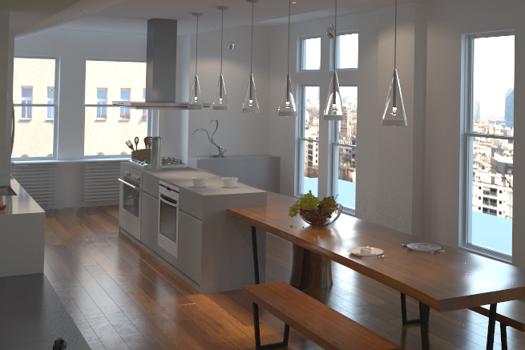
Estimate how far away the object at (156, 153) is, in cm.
778.5
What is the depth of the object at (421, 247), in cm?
469.3
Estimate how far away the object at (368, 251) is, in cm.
453.1
